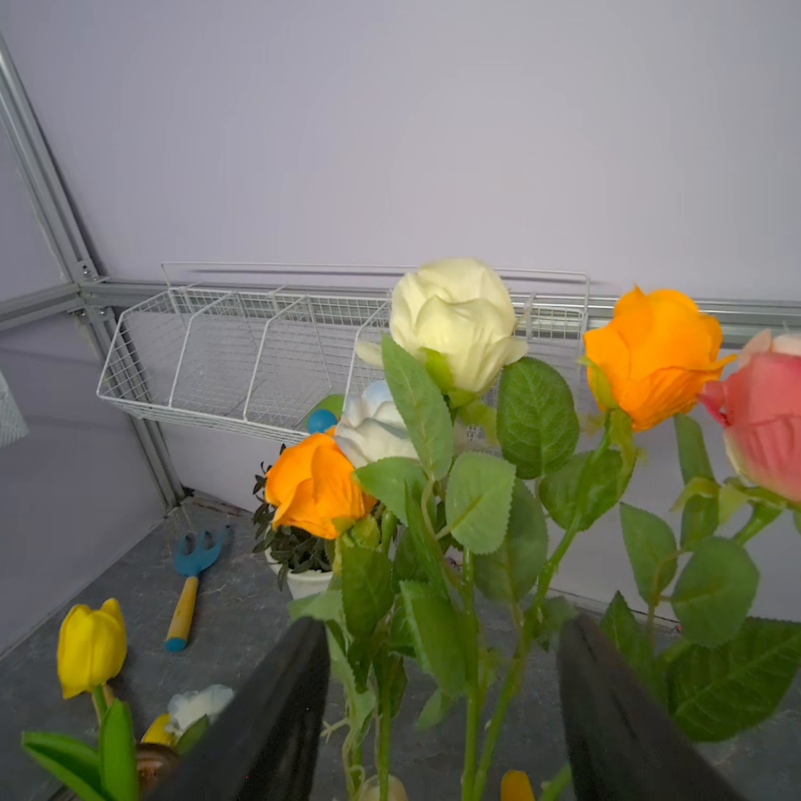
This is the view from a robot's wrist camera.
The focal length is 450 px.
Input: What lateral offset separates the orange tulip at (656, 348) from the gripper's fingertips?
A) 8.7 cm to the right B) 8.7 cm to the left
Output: A)
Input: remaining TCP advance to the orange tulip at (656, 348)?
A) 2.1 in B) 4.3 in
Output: B)
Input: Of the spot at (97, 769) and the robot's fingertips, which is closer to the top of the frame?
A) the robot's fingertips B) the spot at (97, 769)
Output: A)
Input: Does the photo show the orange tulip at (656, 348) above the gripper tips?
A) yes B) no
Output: A)
